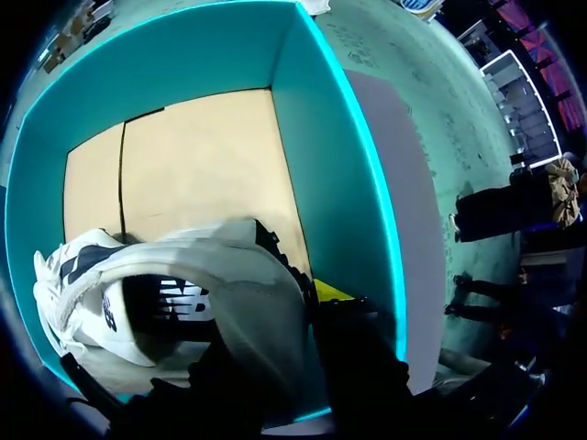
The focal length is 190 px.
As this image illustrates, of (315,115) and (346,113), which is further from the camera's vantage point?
(315,115)

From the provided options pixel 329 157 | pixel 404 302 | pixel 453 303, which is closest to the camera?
pixel 404 302

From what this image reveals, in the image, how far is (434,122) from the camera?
1503mm

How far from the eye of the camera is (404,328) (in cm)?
8.0

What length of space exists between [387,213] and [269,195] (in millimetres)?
143

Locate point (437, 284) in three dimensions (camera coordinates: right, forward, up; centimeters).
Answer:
(25.4, 26.9, -13.5)

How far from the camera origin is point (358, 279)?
112 millimetres

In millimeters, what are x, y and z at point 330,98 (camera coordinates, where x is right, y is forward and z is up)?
(19, 99, 66)

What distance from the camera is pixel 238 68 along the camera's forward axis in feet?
0.555

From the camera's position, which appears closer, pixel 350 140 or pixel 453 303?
pixel 350 140

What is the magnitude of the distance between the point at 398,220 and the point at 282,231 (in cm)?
17.2

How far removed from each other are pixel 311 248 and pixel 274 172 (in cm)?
9.1

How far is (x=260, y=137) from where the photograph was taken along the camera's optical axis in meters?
0.210

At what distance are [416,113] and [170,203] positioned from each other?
79.41 inches

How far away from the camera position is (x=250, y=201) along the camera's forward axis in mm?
200

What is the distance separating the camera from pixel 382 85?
0.970 ft

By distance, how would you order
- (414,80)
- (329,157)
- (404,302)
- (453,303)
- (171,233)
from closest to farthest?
(404,302) < (329,157) < (171,233) < (453,303) < (414,80)

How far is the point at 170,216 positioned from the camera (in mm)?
176

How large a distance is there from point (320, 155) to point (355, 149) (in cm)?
4.2

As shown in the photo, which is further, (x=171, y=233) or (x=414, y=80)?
(x=414, y=80)

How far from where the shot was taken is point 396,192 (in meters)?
0.263

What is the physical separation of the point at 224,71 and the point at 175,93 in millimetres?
66

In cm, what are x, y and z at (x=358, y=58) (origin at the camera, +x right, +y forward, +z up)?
(57.0, 135.7, 144.7)
